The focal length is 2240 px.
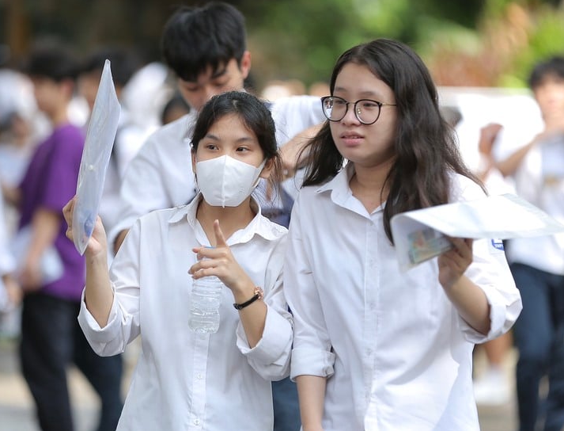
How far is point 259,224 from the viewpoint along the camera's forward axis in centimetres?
656

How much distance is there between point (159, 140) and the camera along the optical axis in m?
8.65

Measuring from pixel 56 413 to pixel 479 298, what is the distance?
18.1 feet

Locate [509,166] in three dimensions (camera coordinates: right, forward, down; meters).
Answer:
(1.30, 12.78, -0.28)

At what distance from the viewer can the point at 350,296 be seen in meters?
6.09

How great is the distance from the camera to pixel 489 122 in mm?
13601

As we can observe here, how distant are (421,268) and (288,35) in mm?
30542

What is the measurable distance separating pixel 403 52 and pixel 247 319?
88 centimetres

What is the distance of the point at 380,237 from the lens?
6.11 meters

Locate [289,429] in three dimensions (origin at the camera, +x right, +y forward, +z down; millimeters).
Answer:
(24, 7684, 733)

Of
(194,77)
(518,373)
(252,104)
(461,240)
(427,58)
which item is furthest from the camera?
(427,58)

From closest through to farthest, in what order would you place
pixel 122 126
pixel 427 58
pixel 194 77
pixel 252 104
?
1. pixel 252 104
2. pixel 194 77
3. pixel 122 126
4. pixel 427 58

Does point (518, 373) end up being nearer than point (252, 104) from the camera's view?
No

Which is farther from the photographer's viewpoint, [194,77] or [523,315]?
[523,315]

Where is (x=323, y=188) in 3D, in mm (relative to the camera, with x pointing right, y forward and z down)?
(120, 6418, -78)

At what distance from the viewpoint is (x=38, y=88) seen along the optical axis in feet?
39.5

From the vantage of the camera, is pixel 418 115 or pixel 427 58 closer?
pixel 418 115

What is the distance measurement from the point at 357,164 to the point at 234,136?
0.36 m

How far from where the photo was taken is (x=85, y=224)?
19.3ft

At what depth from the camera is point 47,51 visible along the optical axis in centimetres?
1223

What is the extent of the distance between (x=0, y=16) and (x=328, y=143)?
29153mm

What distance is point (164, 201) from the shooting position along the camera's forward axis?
8.70 meters

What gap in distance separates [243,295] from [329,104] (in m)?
0.68
